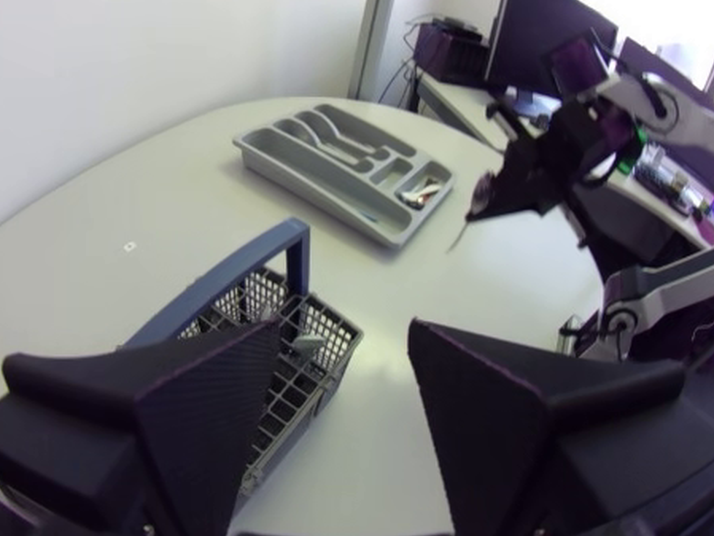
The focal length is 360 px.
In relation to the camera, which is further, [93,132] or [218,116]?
[218,116]

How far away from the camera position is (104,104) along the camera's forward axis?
524 millimetres

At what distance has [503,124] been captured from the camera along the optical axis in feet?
1.013

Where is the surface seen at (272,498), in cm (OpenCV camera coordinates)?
(-7.9, 22.9, 29.6)

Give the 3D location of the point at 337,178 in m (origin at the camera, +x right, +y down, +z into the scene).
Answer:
(-0.033, -0.156, 0.620)

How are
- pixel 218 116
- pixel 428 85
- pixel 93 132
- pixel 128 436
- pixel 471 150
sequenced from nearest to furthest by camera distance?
pixel 128 436
pixel 93 132
pixel 218 116
pixel 471 150
pixel 428 85

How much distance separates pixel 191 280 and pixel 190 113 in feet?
1.698

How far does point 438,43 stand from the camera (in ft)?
3.802

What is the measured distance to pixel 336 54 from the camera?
112.0cm

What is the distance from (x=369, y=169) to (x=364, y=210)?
9.0 cm

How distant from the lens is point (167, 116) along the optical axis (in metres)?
0.688

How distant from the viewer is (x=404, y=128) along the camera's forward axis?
0.881 m

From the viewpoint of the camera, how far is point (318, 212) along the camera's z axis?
1.934 ft

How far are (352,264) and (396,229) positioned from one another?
0.378 feet

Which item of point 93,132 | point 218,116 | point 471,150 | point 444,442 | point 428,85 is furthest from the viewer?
point 428,85

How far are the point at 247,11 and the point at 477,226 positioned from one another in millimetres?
743

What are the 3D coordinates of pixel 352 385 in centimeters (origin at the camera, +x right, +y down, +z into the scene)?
(-0.5, 13.6, 40.0)

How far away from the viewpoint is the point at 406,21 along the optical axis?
139.0 centimetres

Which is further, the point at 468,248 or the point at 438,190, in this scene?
the point at 438,190

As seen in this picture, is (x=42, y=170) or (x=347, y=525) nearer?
(x=347, y=525)

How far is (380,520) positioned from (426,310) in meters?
0.286

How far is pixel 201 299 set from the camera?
0.611 ft

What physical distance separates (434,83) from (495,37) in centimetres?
32.2
